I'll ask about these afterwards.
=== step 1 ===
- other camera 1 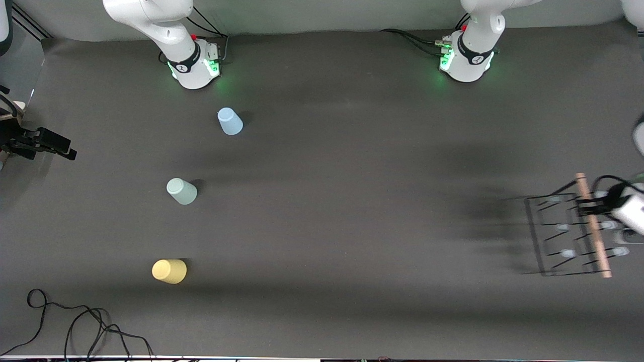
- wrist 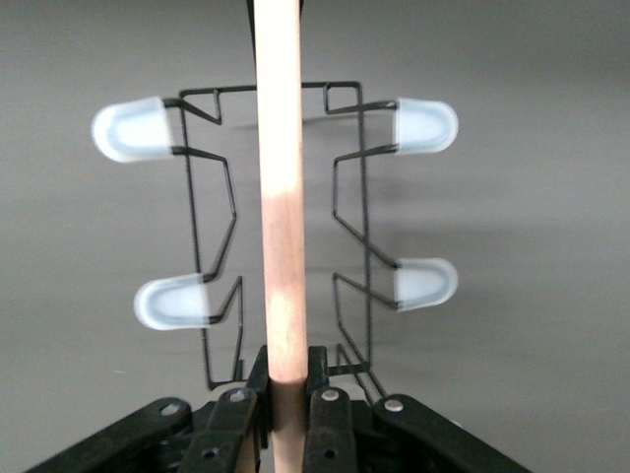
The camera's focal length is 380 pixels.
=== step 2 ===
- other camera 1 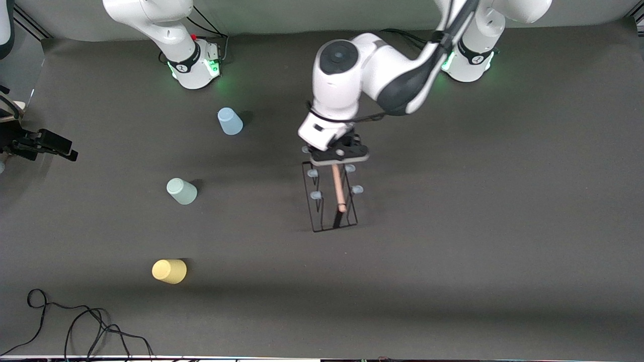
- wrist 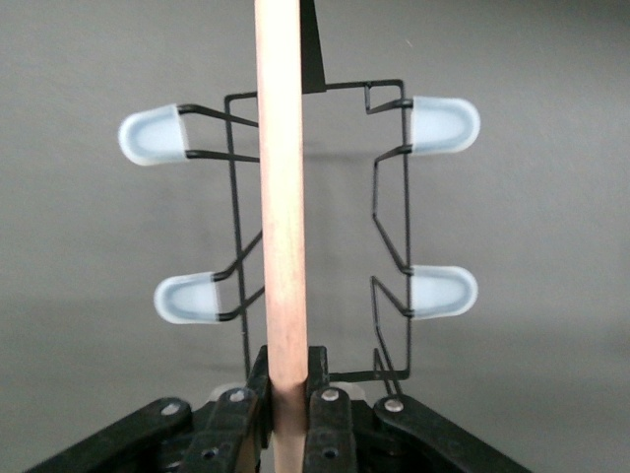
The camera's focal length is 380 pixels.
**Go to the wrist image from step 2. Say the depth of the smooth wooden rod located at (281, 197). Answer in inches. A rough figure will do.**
5 inches from the camera.

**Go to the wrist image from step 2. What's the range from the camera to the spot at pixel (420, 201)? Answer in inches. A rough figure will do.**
Roughly 16 inches.

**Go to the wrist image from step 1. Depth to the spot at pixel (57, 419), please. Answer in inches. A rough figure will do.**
Maybe 17 inches.

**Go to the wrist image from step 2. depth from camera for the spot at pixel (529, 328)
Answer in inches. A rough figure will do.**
Maybe 17 inches.

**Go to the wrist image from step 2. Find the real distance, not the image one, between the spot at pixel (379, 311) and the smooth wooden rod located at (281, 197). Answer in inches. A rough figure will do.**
About 12 inches, straight-line.

